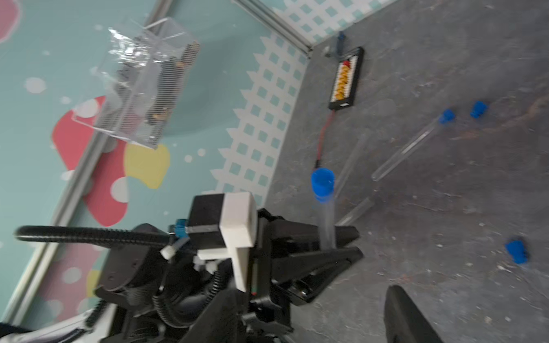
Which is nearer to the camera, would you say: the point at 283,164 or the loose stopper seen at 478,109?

loose stopper seen at 478,109

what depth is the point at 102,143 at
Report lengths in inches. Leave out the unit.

26.1

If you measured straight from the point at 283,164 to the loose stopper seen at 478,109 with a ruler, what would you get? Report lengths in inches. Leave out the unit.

19.9

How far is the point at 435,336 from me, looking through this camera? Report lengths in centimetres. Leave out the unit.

7.2

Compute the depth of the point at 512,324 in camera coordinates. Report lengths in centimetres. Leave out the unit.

26.3

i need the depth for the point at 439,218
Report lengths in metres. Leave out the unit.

0.358

